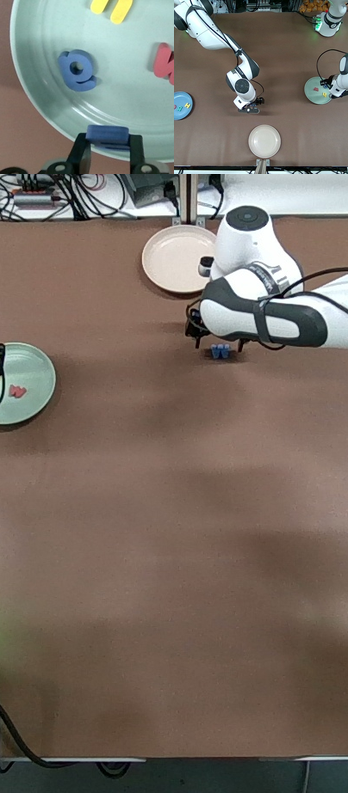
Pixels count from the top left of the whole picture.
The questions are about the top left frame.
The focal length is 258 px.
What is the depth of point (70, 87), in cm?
19.7
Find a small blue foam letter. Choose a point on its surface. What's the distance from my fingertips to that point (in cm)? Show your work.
Where the fingertips would meet: pixel (109, 156), depth ≈ 16.4 cm
Small blue foam letter: pixel (107, 135), depth ≈ 14.2 cm
Ahead = object depth − fingertip depth = 14.2 − 16.4 = -2.2 cm
Right of the fingertips ≈ 0.1 cm
Down from the fingertips ≈ -2.0 cm
Total distance = √(ahead² + right² + down²) = √((-2.2)² + 0.1² + (-2.0)²) = 3.0 cm
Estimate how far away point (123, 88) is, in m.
0.207
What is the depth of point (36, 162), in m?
0.260
